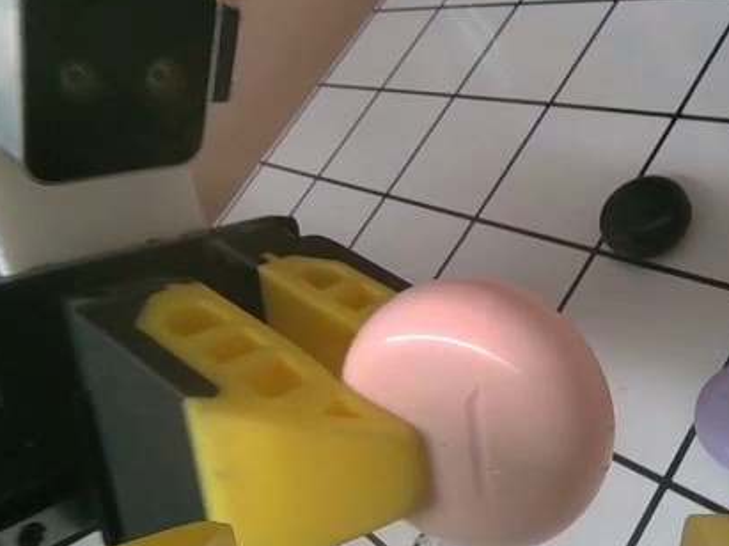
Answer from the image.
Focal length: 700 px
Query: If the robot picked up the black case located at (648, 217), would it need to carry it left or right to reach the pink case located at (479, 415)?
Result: left
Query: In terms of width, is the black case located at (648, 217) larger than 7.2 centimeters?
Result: no
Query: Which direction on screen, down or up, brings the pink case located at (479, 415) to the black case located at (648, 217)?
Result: up
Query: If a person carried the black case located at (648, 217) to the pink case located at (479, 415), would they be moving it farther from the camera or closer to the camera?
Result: closer
